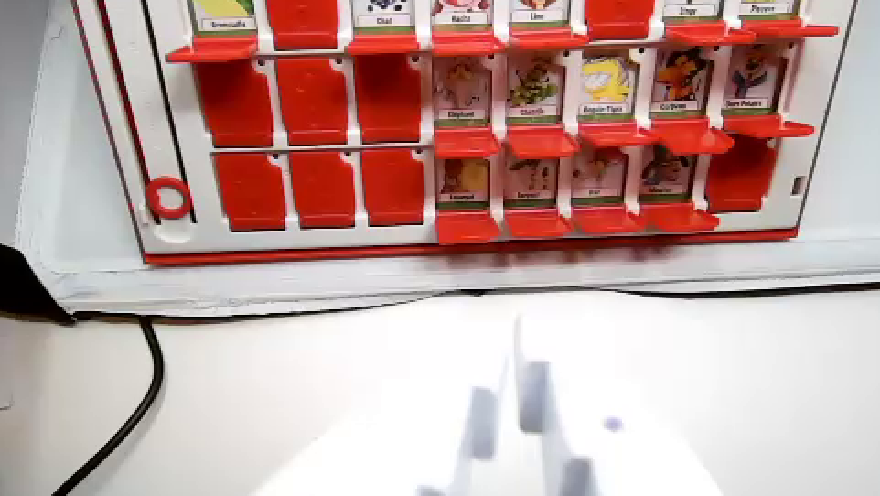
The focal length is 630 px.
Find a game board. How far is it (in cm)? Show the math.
Location: (128, 72)
Edges: (88, 59), (840, 59)
Size in pixels = 840 − 88 = 752 px
True size ≈ 31.1 cm
Distance from the camera = focal length × true size / size in pixels = 630 × 31.1 / 752 = 26.1 cm
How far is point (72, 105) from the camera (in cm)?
33.0
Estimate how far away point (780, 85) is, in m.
0.279
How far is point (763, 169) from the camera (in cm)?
29.2
